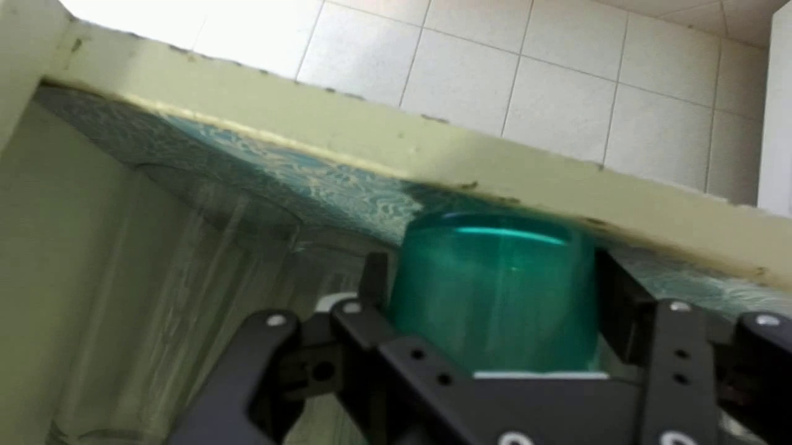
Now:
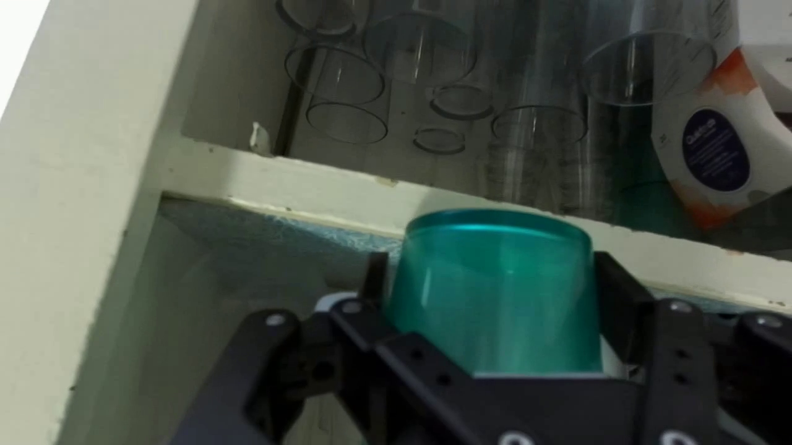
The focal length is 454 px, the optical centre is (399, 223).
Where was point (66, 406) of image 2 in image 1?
out of view
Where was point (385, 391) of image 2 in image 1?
on the gripper
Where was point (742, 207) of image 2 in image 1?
out of view
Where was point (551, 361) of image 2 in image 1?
moved
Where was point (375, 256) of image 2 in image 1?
on the gripper
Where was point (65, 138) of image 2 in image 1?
out of view
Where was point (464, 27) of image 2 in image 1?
out of view
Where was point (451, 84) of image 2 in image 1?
out of view
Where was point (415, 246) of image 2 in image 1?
moved
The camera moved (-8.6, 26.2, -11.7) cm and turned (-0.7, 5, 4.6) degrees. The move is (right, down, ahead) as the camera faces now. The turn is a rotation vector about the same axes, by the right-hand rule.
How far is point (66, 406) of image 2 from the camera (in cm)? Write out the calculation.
In image 1: out of view, so can't triangulate
Depth by eye ≈ 13.3 cm
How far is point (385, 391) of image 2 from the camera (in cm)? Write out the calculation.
In image 1: it moves with the camera, so can't triangulate
Depth by eye ≈ 9.9 cm
